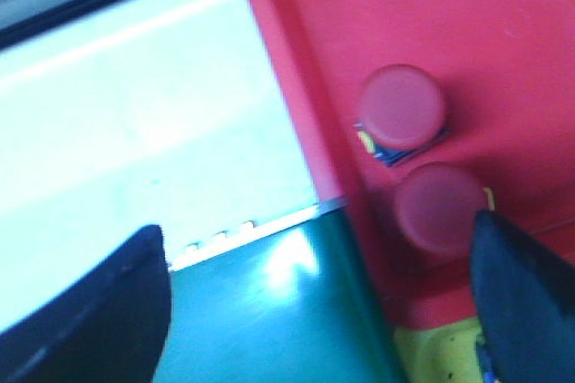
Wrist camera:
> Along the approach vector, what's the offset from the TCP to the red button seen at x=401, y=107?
4.5 inches
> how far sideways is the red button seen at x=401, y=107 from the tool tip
1.4 inches to the right
